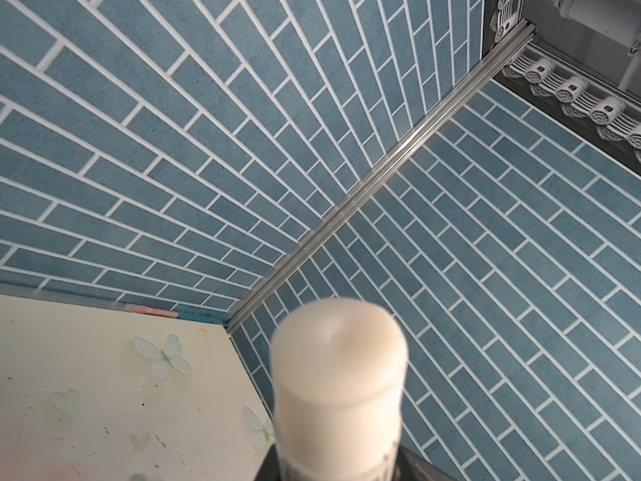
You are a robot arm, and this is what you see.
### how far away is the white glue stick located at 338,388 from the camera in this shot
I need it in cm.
approximately 5.4 centimeters

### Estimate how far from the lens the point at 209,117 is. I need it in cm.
approximately 50.1 centimeters

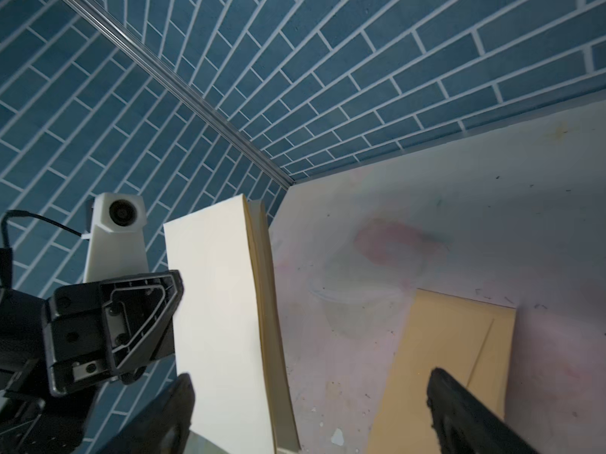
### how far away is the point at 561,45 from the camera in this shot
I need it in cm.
approximately 30.9 centimeters

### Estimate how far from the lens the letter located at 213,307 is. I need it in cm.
approximately 14.7 centimeters

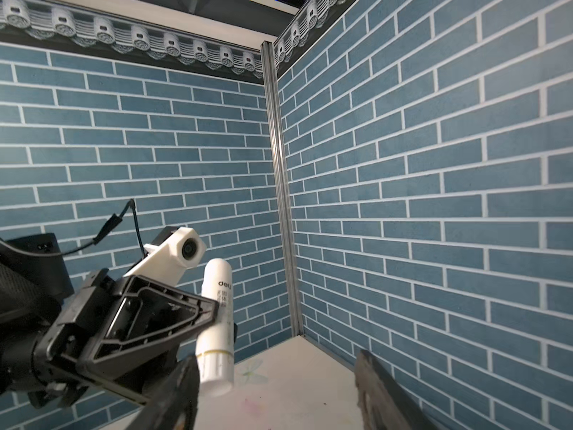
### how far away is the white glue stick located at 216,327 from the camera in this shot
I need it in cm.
approximately 15.9 centimeters

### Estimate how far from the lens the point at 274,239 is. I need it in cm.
approximately 86.5 centimeters

